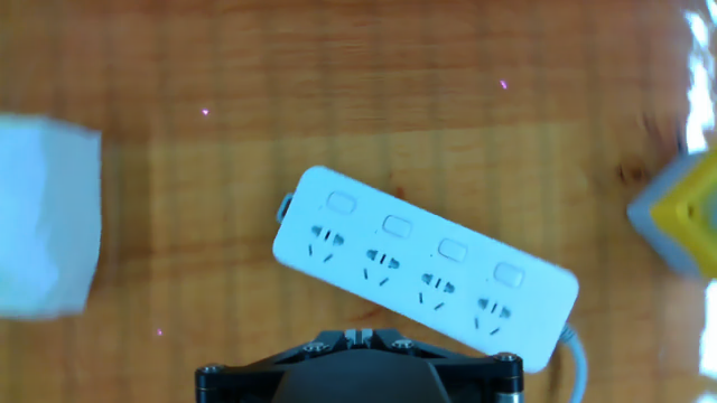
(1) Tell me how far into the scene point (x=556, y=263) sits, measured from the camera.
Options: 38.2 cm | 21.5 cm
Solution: 38.2 cm
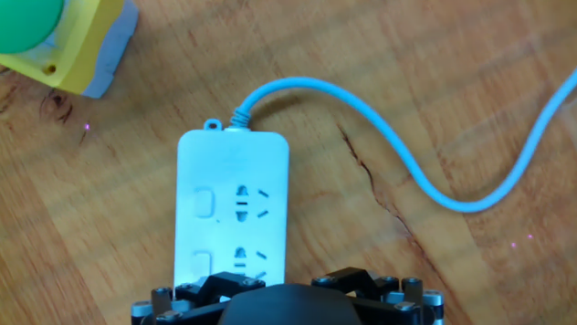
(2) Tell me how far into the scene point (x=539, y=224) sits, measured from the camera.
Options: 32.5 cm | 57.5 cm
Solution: 32.5 cm
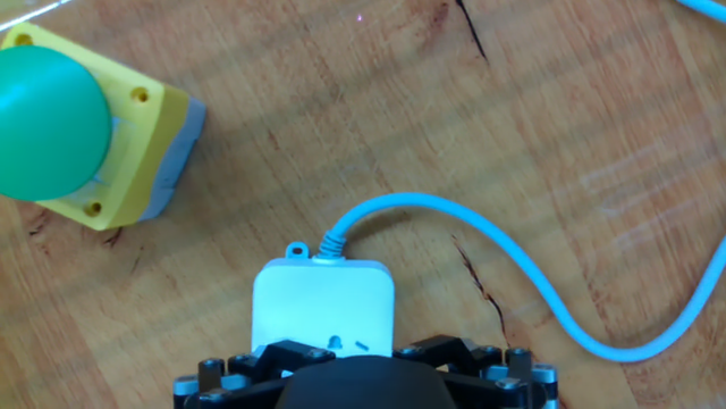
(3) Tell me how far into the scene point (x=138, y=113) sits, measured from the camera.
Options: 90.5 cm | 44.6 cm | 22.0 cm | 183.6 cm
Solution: 22.0 cm
